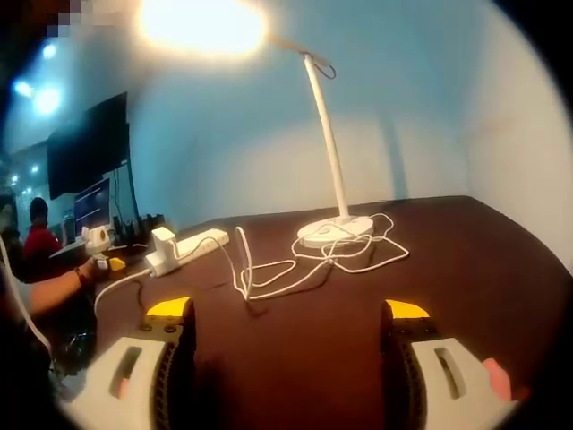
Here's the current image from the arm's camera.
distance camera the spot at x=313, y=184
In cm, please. 66.3 centimeters
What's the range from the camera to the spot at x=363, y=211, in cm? 48.3 centimeters
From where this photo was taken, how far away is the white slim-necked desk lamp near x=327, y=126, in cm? 32.8 centimeters
